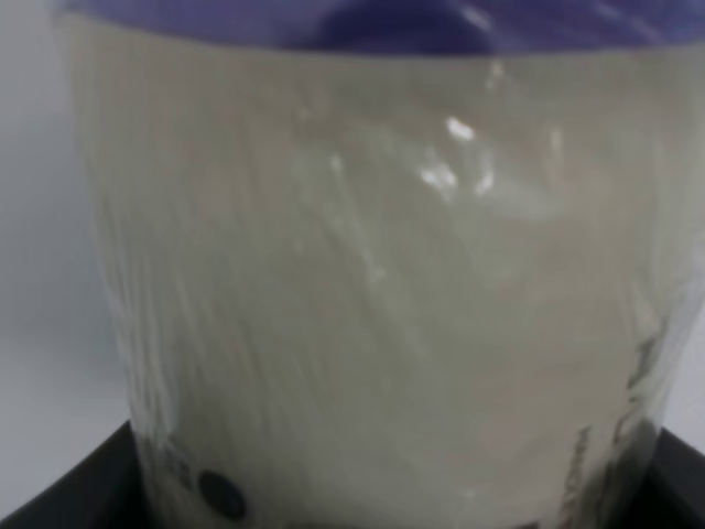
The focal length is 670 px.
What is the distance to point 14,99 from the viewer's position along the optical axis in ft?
0.556

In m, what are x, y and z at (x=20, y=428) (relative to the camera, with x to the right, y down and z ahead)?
(-0.097, 0.047, 0.195)

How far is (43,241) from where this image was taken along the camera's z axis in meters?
0.180

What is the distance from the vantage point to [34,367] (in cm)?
19.0

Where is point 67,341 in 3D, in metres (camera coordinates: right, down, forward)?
(-0.080, 0.021, 0.188)

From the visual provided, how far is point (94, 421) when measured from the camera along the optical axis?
0.642ft

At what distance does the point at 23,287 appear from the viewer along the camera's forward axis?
0.183 meters

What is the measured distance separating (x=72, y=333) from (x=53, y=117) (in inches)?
2.30

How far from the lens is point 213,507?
0.254 feet

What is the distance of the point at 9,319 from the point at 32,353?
11 millimetres

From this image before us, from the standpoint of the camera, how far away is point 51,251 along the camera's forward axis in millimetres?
181

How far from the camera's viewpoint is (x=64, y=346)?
0.618 feet

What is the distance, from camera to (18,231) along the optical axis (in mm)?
179

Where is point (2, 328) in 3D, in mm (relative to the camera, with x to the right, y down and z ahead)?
(-97, 17, 186)
